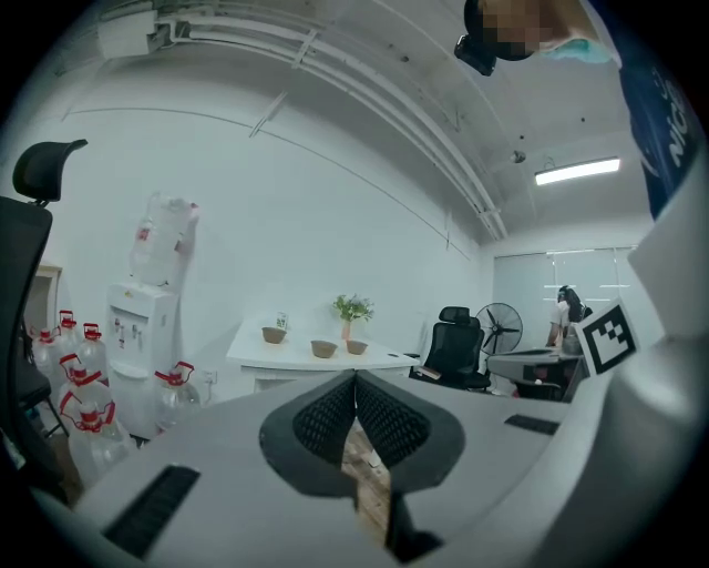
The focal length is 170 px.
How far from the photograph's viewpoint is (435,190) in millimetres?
2130

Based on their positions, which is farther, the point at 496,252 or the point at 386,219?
the point at 496,252

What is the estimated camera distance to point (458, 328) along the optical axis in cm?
165.1

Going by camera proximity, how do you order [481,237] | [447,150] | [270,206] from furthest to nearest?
[481,237], [447,150], [270,206]

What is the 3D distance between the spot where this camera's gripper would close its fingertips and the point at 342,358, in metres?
0.642

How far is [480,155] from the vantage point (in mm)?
1691

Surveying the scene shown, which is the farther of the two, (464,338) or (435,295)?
(435,295)

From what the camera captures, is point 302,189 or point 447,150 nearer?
point 302,189

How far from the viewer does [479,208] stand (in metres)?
2.068

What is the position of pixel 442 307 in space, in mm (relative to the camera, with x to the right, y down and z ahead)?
(1169, 282, 2038)

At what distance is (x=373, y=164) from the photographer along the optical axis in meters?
1.512

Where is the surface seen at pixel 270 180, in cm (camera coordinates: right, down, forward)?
(-59.5, -76.5, 101.3)

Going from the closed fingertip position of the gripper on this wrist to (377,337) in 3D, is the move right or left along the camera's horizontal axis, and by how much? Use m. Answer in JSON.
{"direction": "right", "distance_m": 0.204}

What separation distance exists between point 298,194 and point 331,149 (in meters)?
0.622

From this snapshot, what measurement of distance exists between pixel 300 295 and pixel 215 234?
68.8 centimetres

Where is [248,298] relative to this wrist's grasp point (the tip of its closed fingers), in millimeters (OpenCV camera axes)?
(-667, 26, 840)

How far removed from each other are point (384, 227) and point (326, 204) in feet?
1.993

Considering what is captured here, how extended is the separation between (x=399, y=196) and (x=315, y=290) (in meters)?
1.374

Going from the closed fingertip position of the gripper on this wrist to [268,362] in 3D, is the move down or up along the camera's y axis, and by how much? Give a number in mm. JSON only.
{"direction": "down", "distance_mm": 191}

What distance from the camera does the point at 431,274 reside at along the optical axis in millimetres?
1916

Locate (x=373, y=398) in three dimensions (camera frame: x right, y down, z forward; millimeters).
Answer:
(11, 63, 83)

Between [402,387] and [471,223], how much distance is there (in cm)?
375.4

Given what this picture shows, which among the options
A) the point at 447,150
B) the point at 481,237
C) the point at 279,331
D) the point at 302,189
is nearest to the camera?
the point at 279,331

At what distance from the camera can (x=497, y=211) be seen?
6.459ft

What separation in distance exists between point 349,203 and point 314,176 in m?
0.366

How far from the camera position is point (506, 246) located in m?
2.546

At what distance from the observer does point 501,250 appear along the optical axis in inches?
102.91
